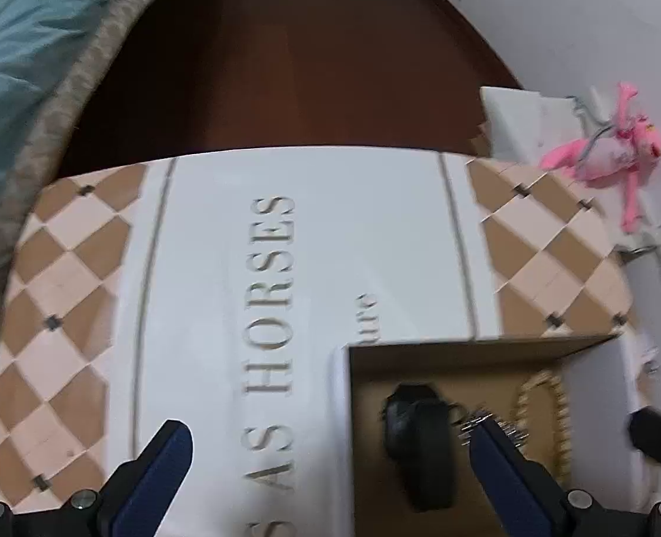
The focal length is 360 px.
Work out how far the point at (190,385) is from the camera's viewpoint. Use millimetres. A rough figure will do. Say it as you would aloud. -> Two hundred two millimetres
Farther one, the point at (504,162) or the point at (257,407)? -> The point at (504,162)
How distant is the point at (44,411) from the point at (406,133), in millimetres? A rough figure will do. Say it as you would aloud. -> Nine hundred sixty-nine millimetres
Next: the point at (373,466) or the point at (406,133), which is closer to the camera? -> The point at (373,466)
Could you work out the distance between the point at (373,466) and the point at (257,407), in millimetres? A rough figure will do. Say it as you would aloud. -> Seventy-nine millimetres
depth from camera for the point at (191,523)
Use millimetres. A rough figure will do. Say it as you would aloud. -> One hundred sixty-five millimetres
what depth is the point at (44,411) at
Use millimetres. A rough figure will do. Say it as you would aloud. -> One hundred eighty-two millimetres
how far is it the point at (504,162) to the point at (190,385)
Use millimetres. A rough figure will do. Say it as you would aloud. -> Three hundred nineteen millimetres
